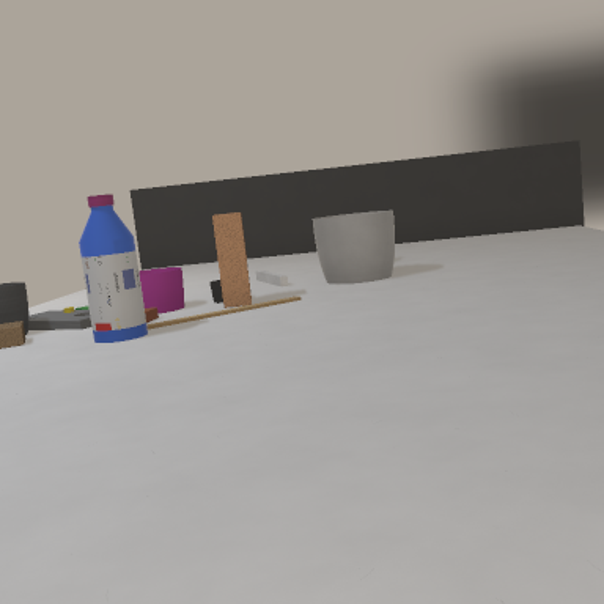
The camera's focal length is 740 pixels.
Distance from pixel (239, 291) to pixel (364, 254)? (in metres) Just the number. 0.224
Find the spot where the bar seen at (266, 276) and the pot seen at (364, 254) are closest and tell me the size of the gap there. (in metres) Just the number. 0.061
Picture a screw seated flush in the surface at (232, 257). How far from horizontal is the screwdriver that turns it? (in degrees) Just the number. 0
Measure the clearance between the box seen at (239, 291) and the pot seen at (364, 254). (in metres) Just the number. 0.147
